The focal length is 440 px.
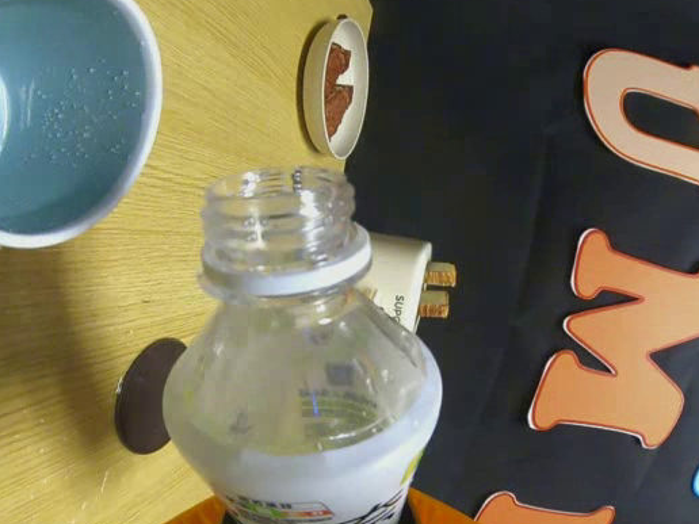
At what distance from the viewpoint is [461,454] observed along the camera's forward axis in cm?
64.2

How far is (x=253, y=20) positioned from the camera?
0.378 metres

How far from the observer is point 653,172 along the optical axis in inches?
23.48

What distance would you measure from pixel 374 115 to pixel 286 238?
690 mm

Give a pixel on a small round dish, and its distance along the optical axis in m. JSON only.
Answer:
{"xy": [336, 88], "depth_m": 0.557}

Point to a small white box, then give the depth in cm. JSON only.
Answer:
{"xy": [401, 274], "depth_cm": 40.9}

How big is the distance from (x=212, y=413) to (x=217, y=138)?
1.145 ft

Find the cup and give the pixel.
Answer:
(15, 111)

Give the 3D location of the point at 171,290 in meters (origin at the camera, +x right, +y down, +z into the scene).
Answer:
(-0.146, 0.024, 0.345)

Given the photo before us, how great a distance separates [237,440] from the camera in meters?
0.075

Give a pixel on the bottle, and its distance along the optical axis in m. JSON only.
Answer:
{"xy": [306, 389], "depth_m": 0.079}

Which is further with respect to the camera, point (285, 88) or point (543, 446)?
point (543, 446)

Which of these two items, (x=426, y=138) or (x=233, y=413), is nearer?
(x=233, y=413)

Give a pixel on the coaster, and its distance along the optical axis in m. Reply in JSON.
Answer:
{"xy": [144, 396], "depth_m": 0.318}

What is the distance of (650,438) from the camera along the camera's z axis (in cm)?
57.1

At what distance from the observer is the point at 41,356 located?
216 millimetres

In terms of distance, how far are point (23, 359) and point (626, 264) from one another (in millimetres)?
743

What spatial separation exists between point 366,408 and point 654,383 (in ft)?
2.393

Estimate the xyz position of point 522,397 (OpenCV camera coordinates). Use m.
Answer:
(0.273, 0.234, 0.626)

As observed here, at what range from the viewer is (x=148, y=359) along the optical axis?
0.321m

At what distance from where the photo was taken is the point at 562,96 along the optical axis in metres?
0.638

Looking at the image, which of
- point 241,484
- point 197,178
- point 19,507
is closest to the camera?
point 241,484
